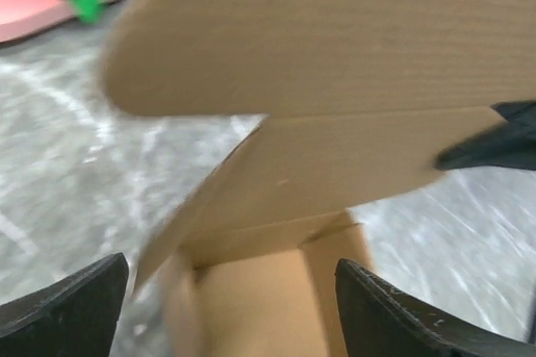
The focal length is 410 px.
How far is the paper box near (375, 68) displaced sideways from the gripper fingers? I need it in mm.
right 40 millimetres
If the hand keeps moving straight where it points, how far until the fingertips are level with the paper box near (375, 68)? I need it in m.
0.017 metres
